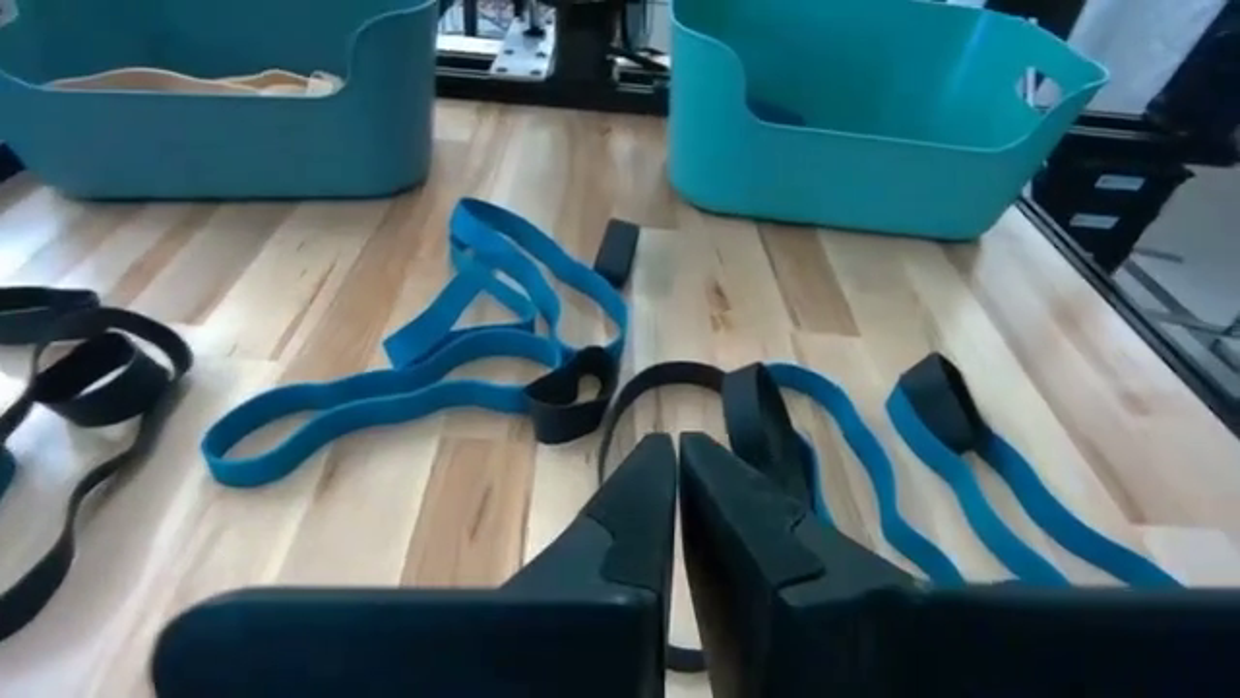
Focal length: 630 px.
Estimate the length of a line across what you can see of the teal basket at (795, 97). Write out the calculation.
Actual size ≈ 24.8 cm
Edges: (670, 90), (1063, 135)
Size in the image = √((1063 - 670)² + (135 - 90)²) = 396 px
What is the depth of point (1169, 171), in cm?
60.8
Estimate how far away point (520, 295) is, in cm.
34.0
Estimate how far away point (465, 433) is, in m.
0.281
